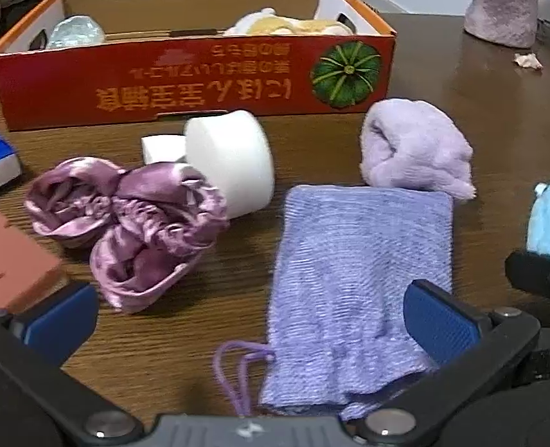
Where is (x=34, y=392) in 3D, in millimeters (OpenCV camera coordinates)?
(-38, 28, 68)

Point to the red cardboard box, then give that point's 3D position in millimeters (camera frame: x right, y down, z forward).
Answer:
[191,91], at (-65, -102, 359)

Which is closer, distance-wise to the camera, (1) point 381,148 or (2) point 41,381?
(2) point 41,381

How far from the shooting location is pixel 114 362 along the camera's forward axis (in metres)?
0.20

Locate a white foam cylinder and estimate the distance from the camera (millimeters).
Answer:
[236,155], 248 millimeters

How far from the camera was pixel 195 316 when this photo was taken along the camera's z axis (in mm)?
230

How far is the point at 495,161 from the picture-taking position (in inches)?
13.72

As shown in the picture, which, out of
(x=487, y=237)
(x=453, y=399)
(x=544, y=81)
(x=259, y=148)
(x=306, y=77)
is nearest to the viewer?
(x=453, y=399)

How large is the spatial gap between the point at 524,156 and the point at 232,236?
252 millimetres

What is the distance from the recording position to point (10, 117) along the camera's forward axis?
346mm

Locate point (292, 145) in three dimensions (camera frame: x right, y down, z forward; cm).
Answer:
(1.3, -5.8, 35.4)

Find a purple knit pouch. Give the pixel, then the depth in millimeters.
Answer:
(351,283), 200 millimeters

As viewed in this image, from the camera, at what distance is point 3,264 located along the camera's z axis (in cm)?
20.2

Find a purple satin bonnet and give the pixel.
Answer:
[133,232]

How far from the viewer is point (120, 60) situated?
0.33m

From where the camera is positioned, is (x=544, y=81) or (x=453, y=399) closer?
(x=453, y=399)

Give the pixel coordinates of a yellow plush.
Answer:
(287, 23)

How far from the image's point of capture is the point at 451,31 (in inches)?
23.88

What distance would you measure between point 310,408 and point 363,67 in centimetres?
27.6

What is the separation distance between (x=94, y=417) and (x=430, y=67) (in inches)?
20.03

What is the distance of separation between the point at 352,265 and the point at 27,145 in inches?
10.99

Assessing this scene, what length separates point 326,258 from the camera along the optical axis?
0.697 ft
